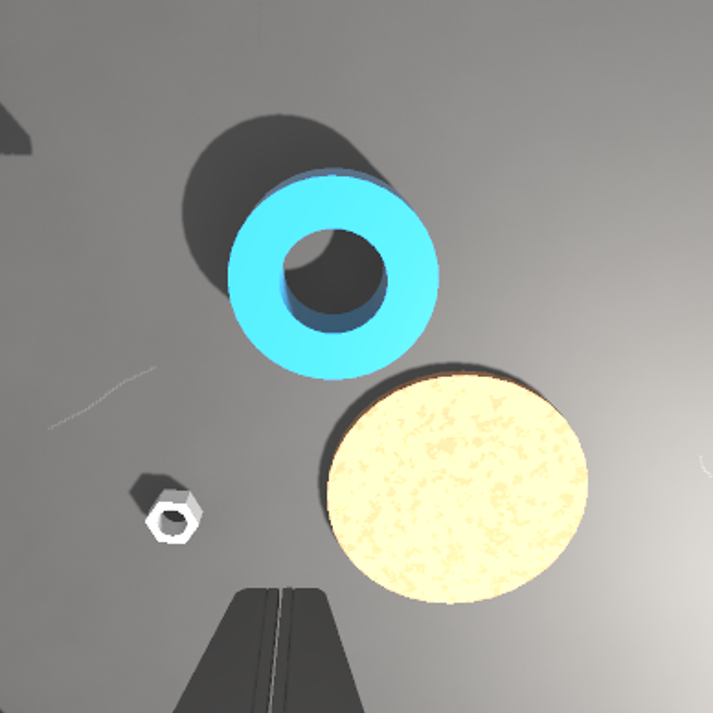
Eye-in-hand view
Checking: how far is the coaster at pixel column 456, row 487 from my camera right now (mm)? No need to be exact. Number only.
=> 256
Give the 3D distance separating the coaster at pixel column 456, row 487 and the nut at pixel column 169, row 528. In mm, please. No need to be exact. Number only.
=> 102
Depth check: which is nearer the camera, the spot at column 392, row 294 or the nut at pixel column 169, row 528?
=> spot at column 392, row 294
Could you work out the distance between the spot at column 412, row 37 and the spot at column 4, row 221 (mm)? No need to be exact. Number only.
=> 136
